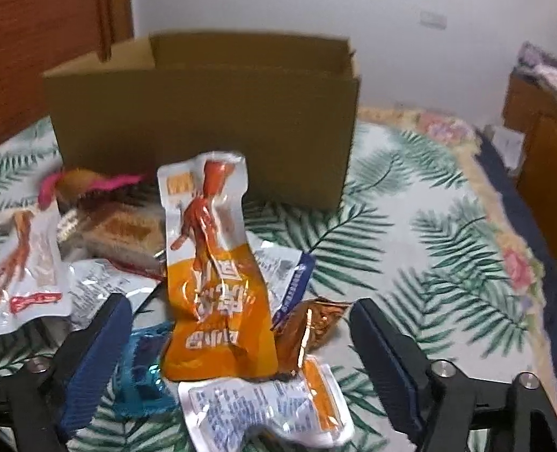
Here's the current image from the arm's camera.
the blue wrapper at (141, 375) camera range (m): 0.148
the point at (227, 7) ↔ the blue wrapper at (141, 375) distance (m): 2.159
the orange packet at (217, 283) camera distance (m): 0.189
the orange packet at (217, 283) / the point at (271, 206) distance (m): 0.123
the point at (417, 86) z-depth (m): 1.840
line length the point at (519, 242) to the point at (331, 156) (m): 0.710
range to the point at (227, 7) (m): 1.733
spatial distance the point at (417, 86) to the point at (440, 356) (m): 2.069
